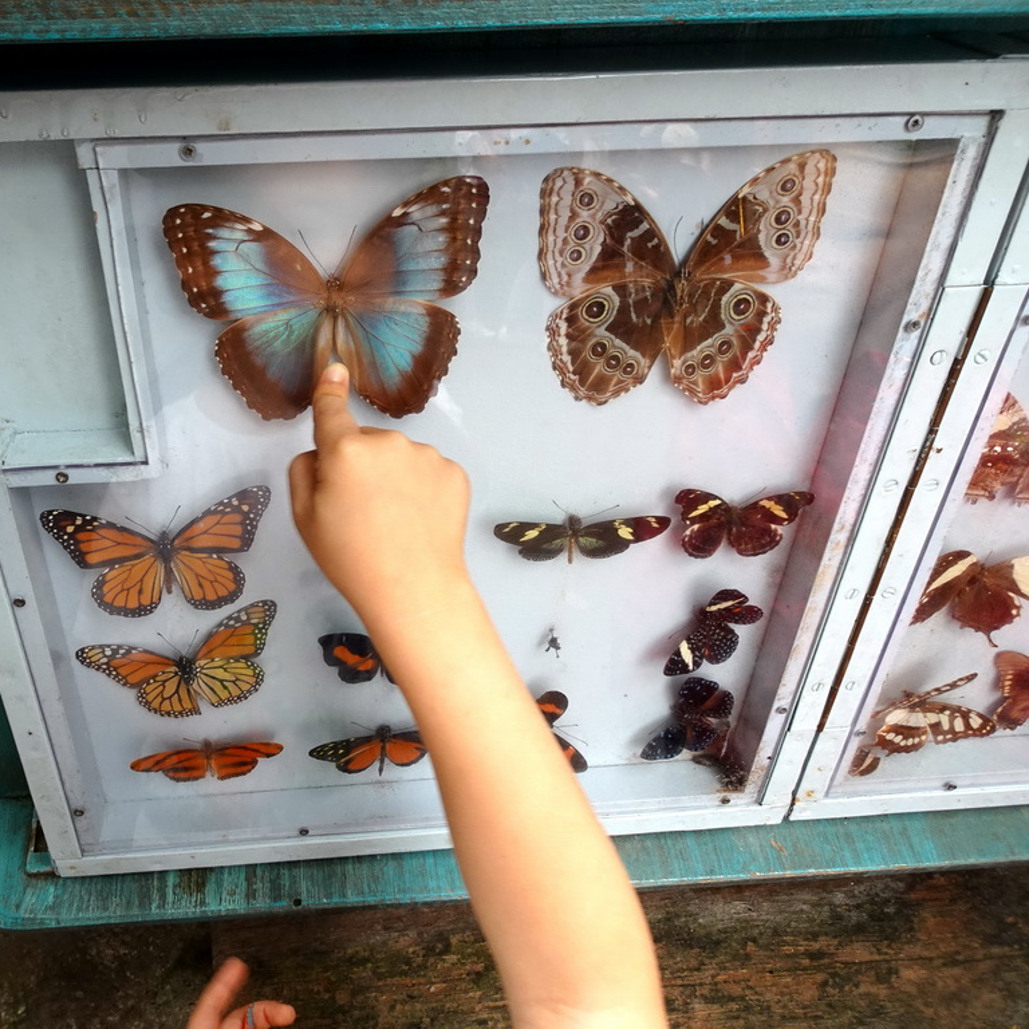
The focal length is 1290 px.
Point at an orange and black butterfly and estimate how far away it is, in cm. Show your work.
Location: (165, 555)
Edges: (74, 560), (252, 544)
Size in the image = √((252 − 74)² + (560 − 544)²) = 179 px
True size ≈ 8.0 cm
Distance from the camera = focal length × true size ÷ size in the image = 1290 × 8.0 ÷ 179 = 57.7 cm
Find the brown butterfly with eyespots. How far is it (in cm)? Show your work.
Location: (665, 290)
Edges: (550, 323), (819, 227)
Size in the image = √((819 − 550)² + (323 − 227)²) = 286 px
True size ≈ 11.4 cm
Distance from the camera = focal length × true size ÷ size in the image = 1290 × 11.4 ÷ 286 = 51.4 cm
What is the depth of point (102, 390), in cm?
51.8
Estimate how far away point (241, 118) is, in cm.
44.8
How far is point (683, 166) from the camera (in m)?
0.49
